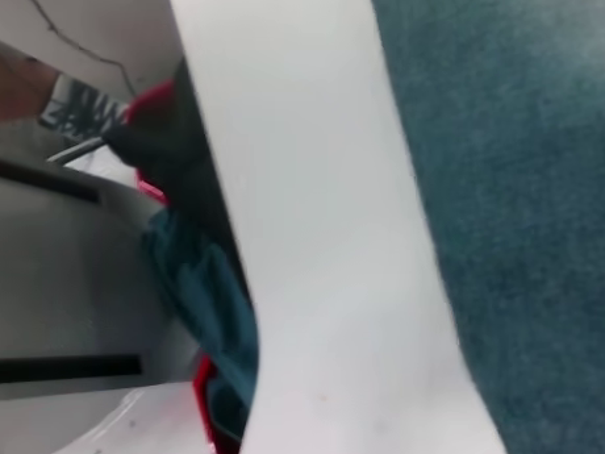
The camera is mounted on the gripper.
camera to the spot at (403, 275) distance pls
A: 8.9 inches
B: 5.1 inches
A

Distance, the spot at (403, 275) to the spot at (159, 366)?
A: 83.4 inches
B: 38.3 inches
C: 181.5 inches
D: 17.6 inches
D

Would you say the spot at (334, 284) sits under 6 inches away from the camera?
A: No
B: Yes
A

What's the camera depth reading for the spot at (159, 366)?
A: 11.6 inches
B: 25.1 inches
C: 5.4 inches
B

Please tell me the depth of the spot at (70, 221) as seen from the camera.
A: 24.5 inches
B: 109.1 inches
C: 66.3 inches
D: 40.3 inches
A

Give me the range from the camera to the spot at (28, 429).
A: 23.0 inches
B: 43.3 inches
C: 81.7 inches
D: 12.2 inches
A

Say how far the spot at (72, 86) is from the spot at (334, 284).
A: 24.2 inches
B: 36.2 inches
B

